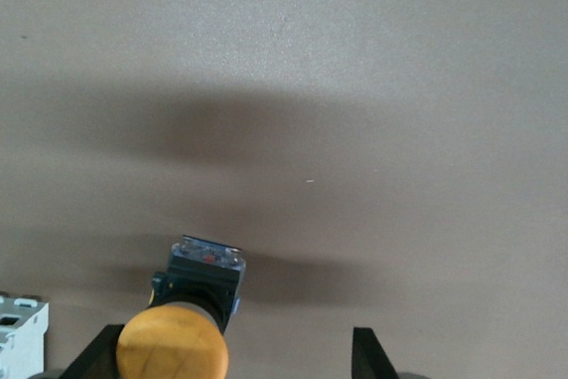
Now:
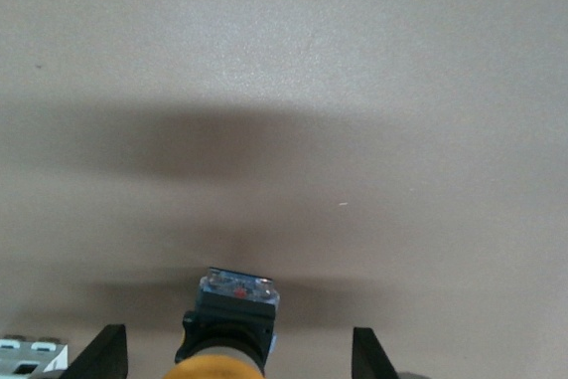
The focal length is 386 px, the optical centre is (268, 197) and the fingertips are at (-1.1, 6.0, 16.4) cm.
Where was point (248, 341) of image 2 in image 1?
[210, 300]
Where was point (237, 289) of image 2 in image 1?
[206, 256]
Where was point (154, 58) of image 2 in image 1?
[134, 34]
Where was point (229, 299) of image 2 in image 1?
[198, 264]
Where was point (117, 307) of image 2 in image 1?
[97, 270]
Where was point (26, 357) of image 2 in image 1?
[8, 311]
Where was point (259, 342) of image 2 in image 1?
[221, 302]
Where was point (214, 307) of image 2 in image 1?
[183, 270]
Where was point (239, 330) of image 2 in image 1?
[203, 290]
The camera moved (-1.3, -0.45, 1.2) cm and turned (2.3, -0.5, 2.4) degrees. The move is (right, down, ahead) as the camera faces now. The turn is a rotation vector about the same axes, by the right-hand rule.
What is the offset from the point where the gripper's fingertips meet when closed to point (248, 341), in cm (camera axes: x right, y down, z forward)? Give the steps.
Same point in image 1: (210, 300)
Lens distortion: small
With the camera's turn undone = (210, 300) rotated by (-2.3, 0.5, -2.4) degrees = (218, 319)
Parallax in x = 218 - 248 = -30 px
Pixels from centre = 218 - 268 = -50 px
Depth = (focal length * move right - pixels from centre * move ahead) / parallax = (386 * (-1.3) - (-50) * 1.2) / (-30) = (-501.8 - (-60)) / (-30) = -441.8 / (-30) = 14.7 cm
Right of the camera = (x - centre x) * depth / focal length = (248 - 268) * 14.7 / 386 = -0.8 cm
Down from the camera = (y - centre y) * depth / focal length = (341 - 197) * 14.7 / 386 = 5.5 cm
From the fingertips = (right, down, depth) - fingertips = (-0.8, 5.5, 14.7) - (-1.1, 6.0, 16.4) = (0.3, -0.5, -1.7) cm
Is that point where the fingertips would close? yes
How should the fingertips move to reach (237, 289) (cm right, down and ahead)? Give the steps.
Same point in image 1: (206, 256)
Lens distortion: small
With the camera's turn undone = (206, 256) rotated by (-2.3, 0.5, -2.4) degrees = (212, 274)
Parallax in x = 212 - 237 = -25 px
Pixels from centre = 212 - 268 = -56 px
Depth = (focal length * move right - pixels from centre * move ahead) / parallax = (386 * (-1.3) - (-56) * 1.2) / (-25) = (-501.8 - (-67.2)) / (-25) = -434.6 / (-25) = 17.4 cm
Right of the camera = (x - centre x) * depth / focal length = (237 - 268) * 17.4 / 386 = -1.4 cm
Down from the camera = (y - centre y) * depth / focal length = (289 - 197) * 17.4 / 386 = 4.1 cm
From the fingertips = (right, down, depth) - fingertips = (-1.4, 4.1, 17.4) - (-1.1, 6.0, 16.4) = (-0.3, -1.9, 1.0) cm
Is that point where the fingertips would close? maybe
